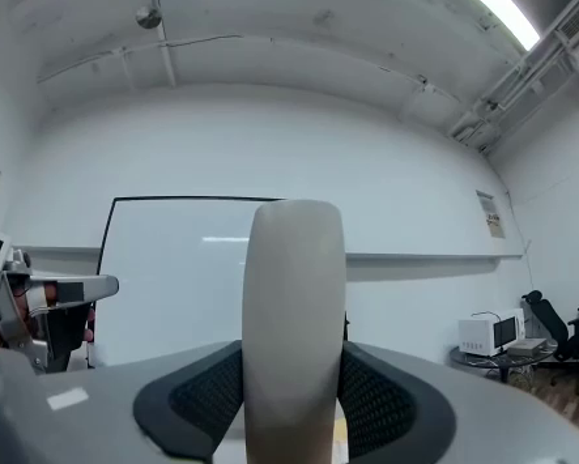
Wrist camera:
The distance between the lens and the handset seen at (294, 343) is 8 centimeters.
The camera sees the spot at pixel (254, 404) at a depth of 7 centimeters.
The picture puts the spot at pixel (302, 344) at a depth of 8 centimeters.
The picture puts the spot at pixel (396, 216) at a depth of 135 centimeters.
